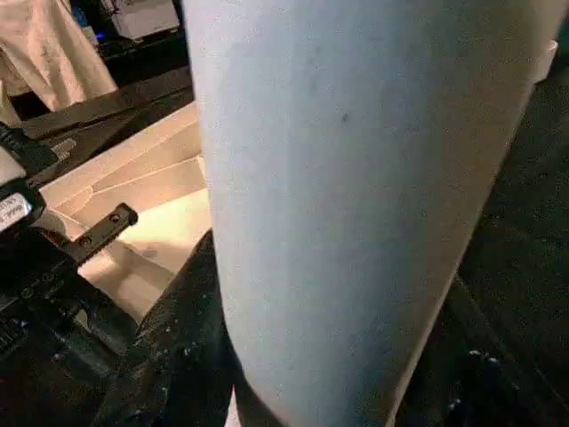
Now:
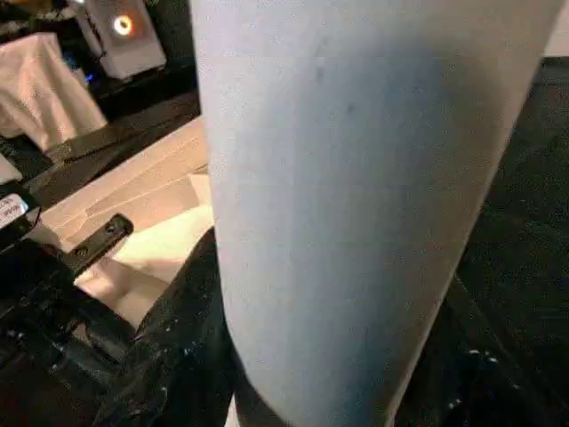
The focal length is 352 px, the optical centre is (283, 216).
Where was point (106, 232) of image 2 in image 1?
[110, 222]
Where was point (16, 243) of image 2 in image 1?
[17, 233]
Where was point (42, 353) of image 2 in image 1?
[44, 343]
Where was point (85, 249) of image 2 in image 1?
[89, 239]
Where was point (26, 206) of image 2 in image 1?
[29, 207]
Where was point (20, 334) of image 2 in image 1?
[23, 323]
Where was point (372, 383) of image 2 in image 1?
on the gripper
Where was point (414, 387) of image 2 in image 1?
on the gripper
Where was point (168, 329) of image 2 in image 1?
on the gripper
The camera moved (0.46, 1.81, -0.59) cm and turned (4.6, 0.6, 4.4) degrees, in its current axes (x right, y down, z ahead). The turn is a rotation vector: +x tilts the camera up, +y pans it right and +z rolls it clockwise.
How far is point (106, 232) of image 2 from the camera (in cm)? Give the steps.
Same point in image 1: (110, 222)
Lens distortion: small
Without the rotation = (110, 222) rotated by (-4.6, -0.6, -4.4) degrees = (106, 264)
Shift in y = 264 - 232 = 32 px
Pixels from centre = 264 - 216 = 48 px
Depth = (focal length * move down - pixels from centre * move ahead) / shift = (352 * 1.81 - 48 * (-0.59)) / 32 = (637.12 - (-28.32)) / 32 = 665.44 / 32 = 20.8 cm
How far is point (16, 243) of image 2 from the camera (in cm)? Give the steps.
Same point in image 1: (17, 233)
Lens distortion: small
Without the rotation = (17, 233) rotated by (-4.6, -0.6, -4.4) degrees = (12, 283)
Shift in y = 283 - 243 = 40 px
Pixels from centre = 283 - 216 = 67 px
Depth = (focal length * move down - pixels from centre * move ahead) / shift = (352 * 1.81 - 67 * (-0.59)) / 40 = (637.12 - (-39.53)) / 40 = 676.65 / 40 = 16.9 cm
